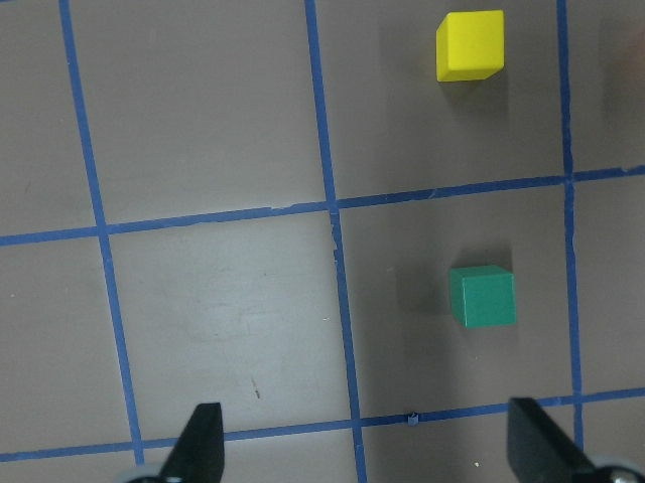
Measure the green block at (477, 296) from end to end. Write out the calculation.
Actual size ~ 6.2 cm
Edge pixels: (451, 299), (515, 293)
Size in the image = sqrt((515 - 451)**2 + (299 - 293)**2) = 64 px
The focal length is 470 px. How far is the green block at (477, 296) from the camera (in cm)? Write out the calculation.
Distance from the camera = focal length * actual size / size in the image = 470 * 6.2 / 64 = 45.5 cm
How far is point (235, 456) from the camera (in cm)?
51.5
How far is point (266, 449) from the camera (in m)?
0.51
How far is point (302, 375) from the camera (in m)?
0.50
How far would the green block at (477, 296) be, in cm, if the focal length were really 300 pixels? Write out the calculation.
Distance from the camera = focal length * actual size / size in the image = 300 * 6.2 / 64 = 29.1 cm
